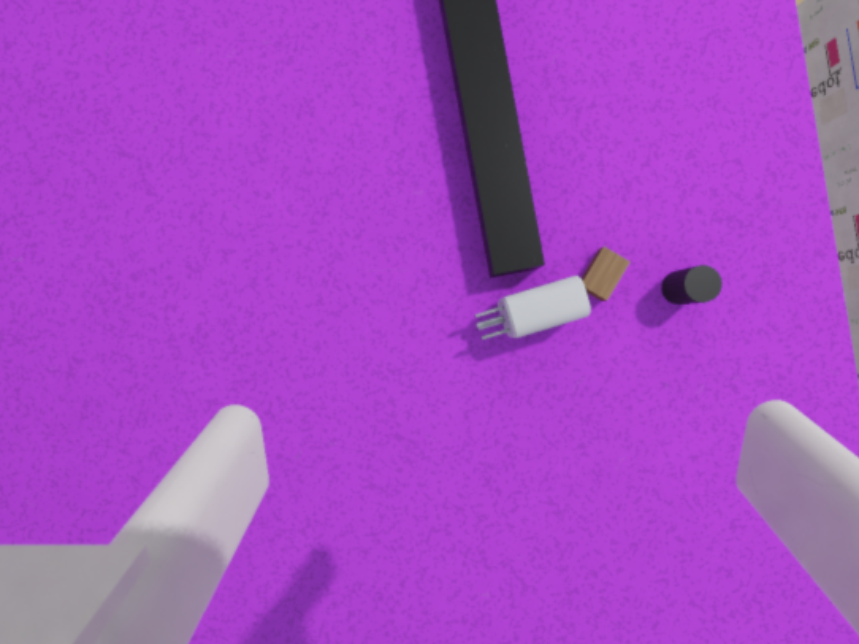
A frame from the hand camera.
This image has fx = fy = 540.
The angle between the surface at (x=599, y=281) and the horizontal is 0°.
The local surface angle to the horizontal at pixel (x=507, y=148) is 0°.
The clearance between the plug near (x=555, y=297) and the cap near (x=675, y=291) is 5.3 centimetres.
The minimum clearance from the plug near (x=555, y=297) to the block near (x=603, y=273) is 0.5 centimetres.
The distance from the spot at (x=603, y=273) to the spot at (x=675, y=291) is 4.1 centimetres.
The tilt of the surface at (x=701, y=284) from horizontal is 0°.
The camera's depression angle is 89°.
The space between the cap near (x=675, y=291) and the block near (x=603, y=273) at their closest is 2.5 centimetres.
